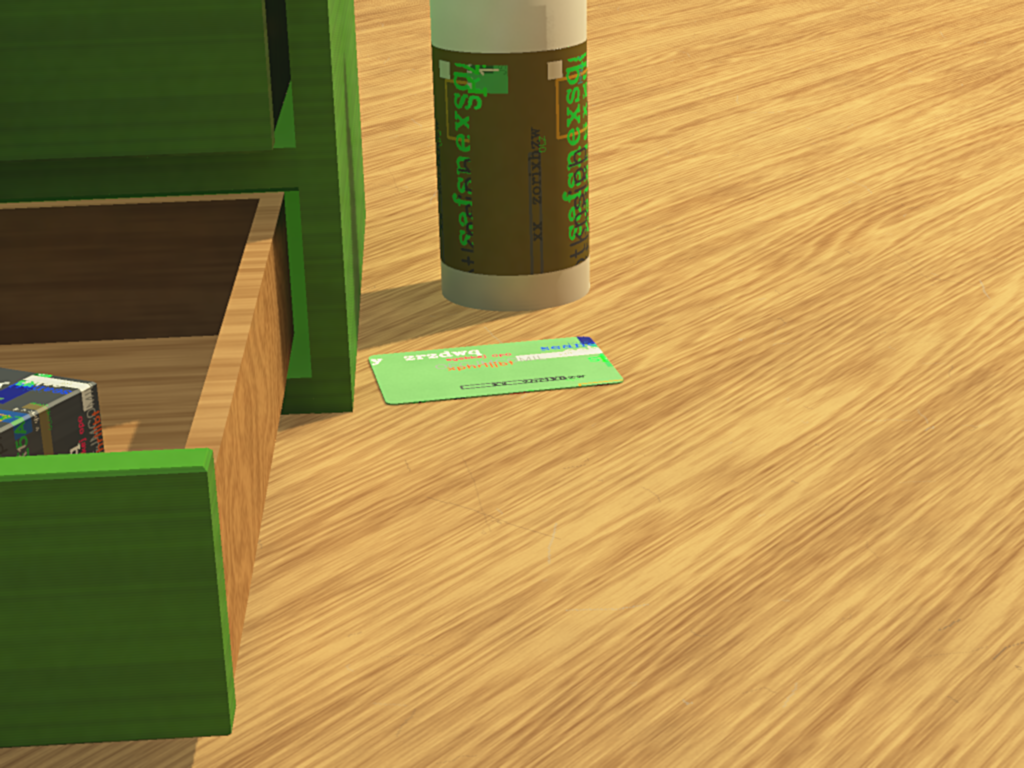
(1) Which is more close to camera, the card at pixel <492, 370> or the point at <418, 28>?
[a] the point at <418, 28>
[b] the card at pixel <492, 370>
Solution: [b] the card at pixel <492, 370>
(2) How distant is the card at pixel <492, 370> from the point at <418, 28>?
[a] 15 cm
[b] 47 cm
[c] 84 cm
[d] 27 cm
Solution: [c] 84 cm
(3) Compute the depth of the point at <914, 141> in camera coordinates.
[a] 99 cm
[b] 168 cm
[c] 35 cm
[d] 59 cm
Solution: [a] 99 cm
